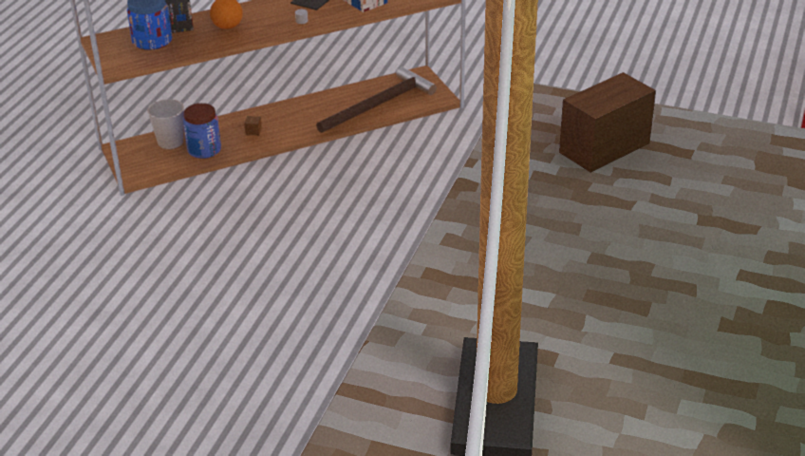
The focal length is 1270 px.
Distance of the block near (607, 122) from the lens (cm)? Return JSON.
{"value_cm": 107.1}

How far away does point (519, 366) sit from the point where this was shot (cm)? Return JSON.
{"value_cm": 88.4}

From the camera's viewpoint, is point (653, 94) closer in than point (497, 161)? Return JSON.
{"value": false}

How far does the block near (607, 122) sit from point (497, 161) (cm)? Return JSON.
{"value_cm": 44.7}

Is point (625, 146) further away from the camera than point (708, 72)? Return JSON.
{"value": false}

So how far away from us is point (514, 271) in this picture (cm)? Return JSON.
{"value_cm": 78.9}

please estimate depth for point (628, 85)
Measure in cm. Return JSON.
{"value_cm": 109.9}

